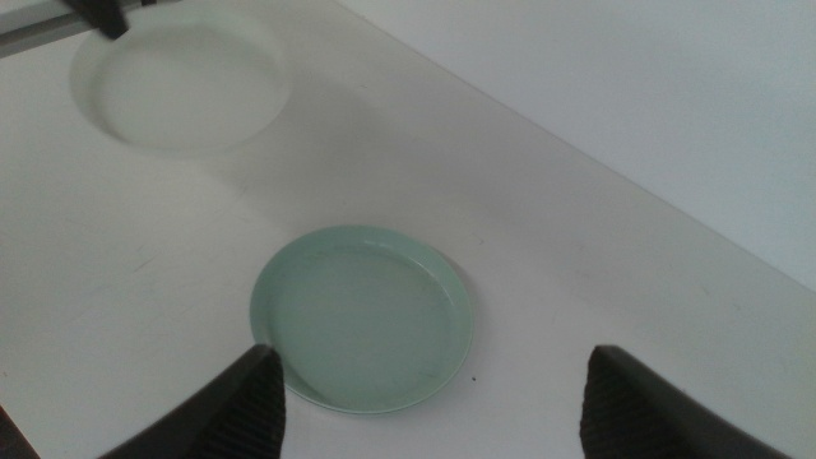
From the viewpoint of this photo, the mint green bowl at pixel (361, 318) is 50 centimetres away.
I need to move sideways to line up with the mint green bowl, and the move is 5 centimetres left.
